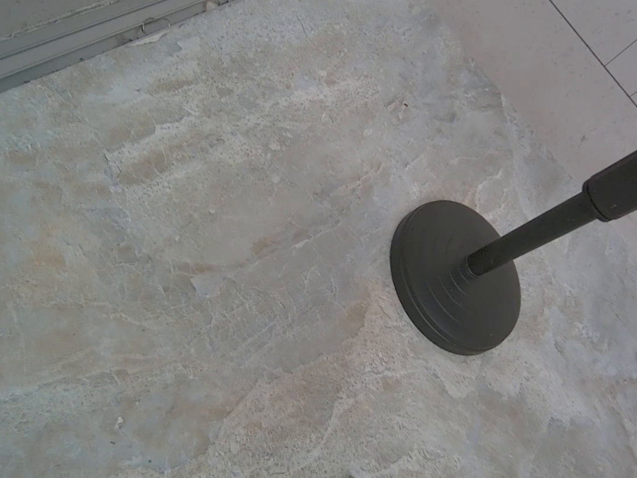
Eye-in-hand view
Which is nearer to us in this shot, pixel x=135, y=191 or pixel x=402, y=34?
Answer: Pixel x=135, y=191
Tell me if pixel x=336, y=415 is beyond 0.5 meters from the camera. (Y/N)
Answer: N
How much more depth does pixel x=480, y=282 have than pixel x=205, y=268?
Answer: 0.058 meters
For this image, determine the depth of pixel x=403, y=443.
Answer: 0.222 meters
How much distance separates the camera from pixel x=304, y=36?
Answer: 0.327 meters
